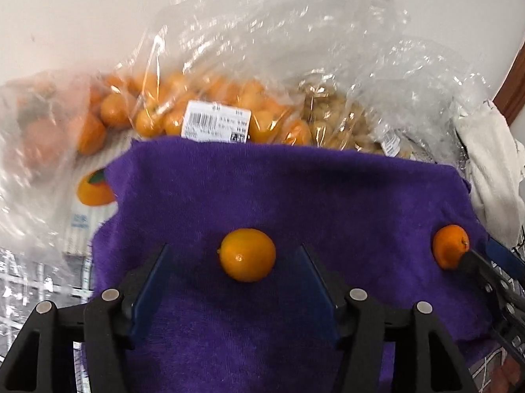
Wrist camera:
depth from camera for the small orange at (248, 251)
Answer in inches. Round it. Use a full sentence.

From the lens, the small orange at (248, 251) is about 5 inches away.

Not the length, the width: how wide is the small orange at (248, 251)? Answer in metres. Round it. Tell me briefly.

The small orange at (248, 251) is approximately 0.03 metres in width.

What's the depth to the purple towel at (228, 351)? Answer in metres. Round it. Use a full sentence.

The purple towel at (228, 351) lies at roughly 0.13 metres from the camera.

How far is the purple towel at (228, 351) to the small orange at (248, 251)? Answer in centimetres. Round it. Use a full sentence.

The distance separating the purple towel at (228, 351) and the small orange at (248, 251) is roughly 7 centimetres.

